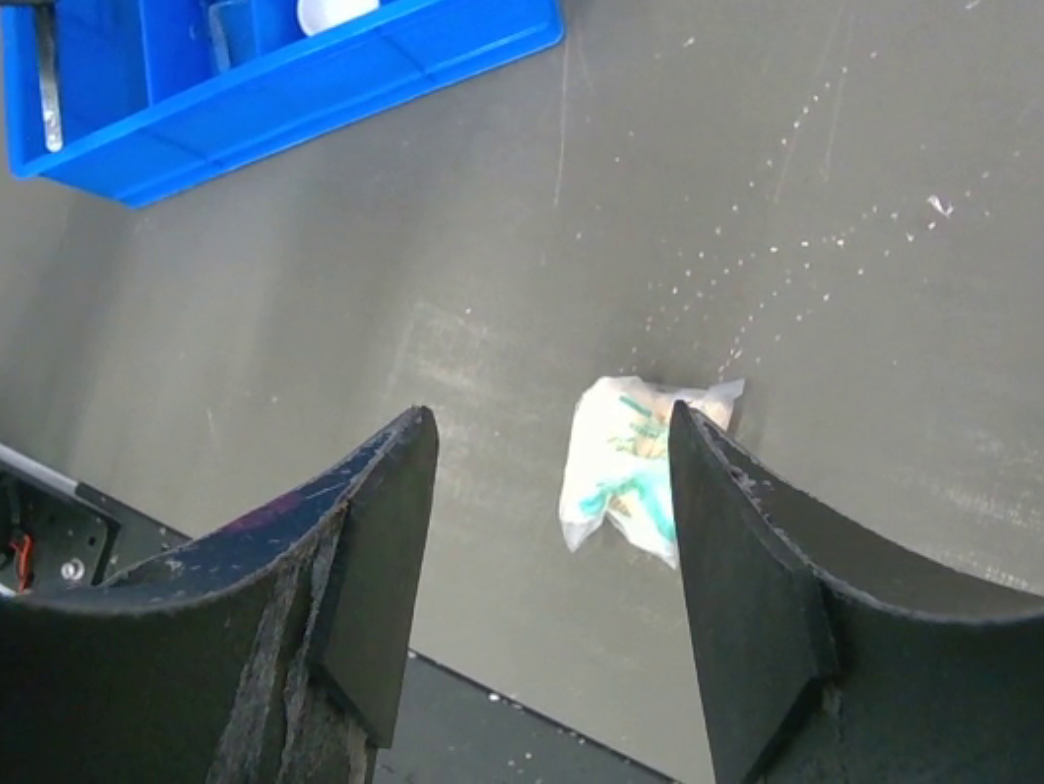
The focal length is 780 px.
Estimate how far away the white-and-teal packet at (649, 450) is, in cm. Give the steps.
Physical size ≈ 8.0 cm
Opposite edges: (633, 545), (660, 386)
Size in the image = √((660 − 633)² + (545 − 386)²) = 161 px
Distance from the camera = focal length × physical size ÷ size in the image = 780 × 8.0 ÷ 161 = 38.8 cm
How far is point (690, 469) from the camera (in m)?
0.12
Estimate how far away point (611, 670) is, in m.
0.40
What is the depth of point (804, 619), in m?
0.07
